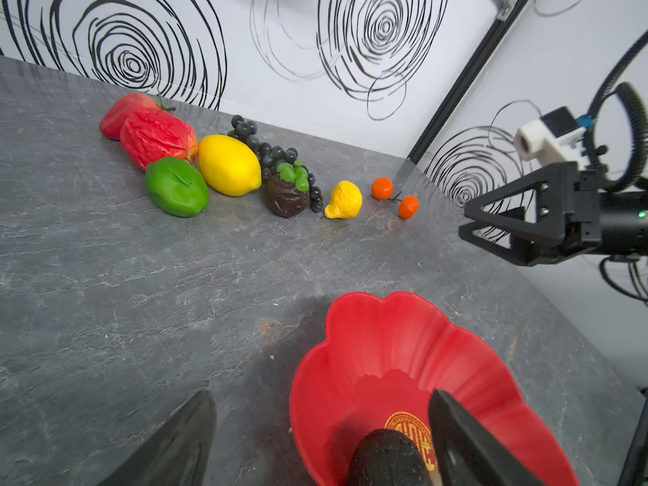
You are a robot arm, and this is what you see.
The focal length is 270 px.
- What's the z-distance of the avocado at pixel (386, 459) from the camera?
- 17.0 centimetres
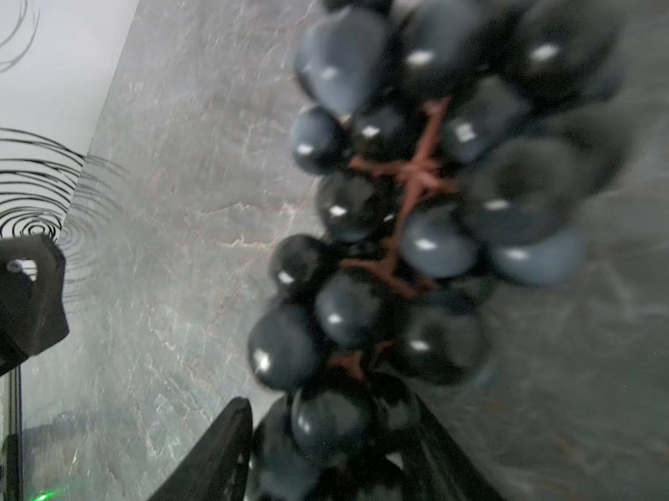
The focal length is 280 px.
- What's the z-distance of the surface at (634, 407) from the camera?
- 7.0 centimetres
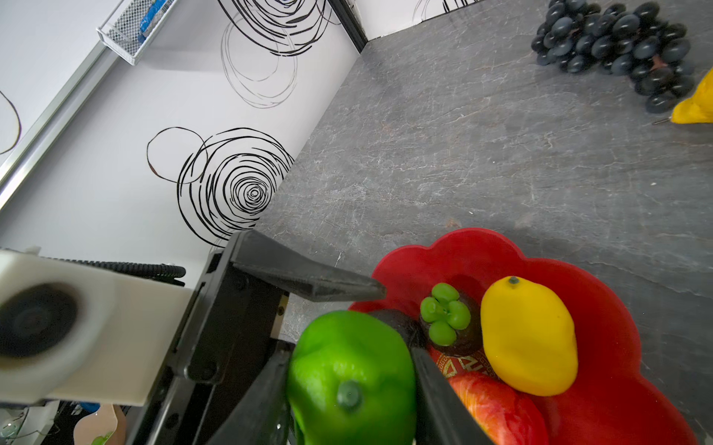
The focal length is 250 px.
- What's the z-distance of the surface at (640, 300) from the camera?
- 19.6 centimetres
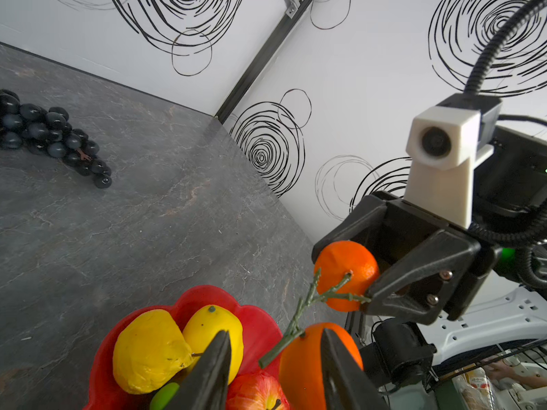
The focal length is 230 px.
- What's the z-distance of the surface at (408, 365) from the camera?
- 36.8 centimetres
